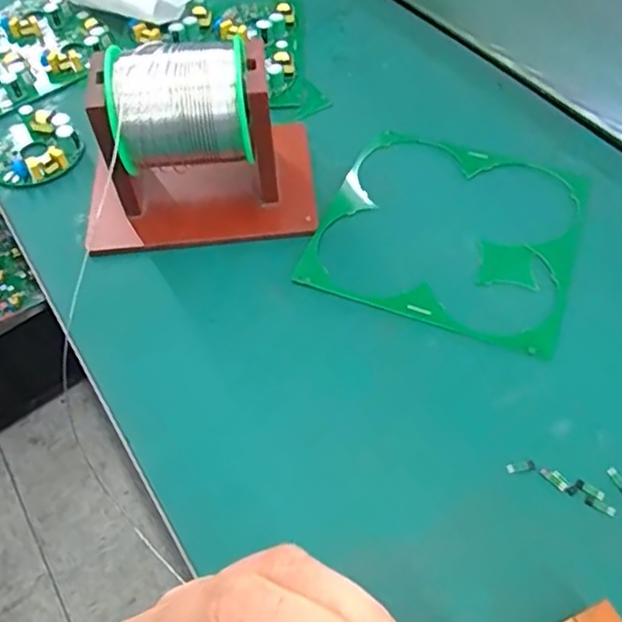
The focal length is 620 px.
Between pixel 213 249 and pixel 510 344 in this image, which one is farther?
pixel 213 249

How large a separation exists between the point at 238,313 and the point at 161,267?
56mm

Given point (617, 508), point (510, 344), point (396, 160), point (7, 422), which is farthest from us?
point (7, 422)

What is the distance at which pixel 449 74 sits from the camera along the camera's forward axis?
1.540ft

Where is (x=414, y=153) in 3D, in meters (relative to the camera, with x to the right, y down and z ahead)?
(0.070, -0.105, 0.418)

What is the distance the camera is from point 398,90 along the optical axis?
18.14 inches

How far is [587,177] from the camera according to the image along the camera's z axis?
0.395 metres

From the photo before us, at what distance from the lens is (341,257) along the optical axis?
36.4 cm

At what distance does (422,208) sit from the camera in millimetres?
388

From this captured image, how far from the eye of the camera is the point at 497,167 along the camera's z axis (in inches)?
15.99

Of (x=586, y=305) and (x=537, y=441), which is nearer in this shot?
(x=537, y=441)

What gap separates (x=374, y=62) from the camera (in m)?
0.483

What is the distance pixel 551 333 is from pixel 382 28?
30.4 centimetres

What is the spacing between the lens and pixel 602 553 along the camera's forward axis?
0.264 metres

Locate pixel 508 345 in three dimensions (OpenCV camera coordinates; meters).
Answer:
(0.103, 0.018, 0.327)

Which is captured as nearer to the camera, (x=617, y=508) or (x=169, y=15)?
(x=617, y=508)

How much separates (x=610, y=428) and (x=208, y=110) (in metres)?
0.259

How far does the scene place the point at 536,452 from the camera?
29.1cm

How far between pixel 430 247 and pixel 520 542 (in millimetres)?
170

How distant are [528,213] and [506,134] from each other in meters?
0.073

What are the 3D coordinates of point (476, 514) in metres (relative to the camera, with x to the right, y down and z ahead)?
(0.075, 0.092, 0.281)

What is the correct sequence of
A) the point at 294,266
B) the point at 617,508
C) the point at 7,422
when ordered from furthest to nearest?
the point at 7,422
the point at 294,266
the point at 617,508

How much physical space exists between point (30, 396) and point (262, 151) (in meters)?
0.925
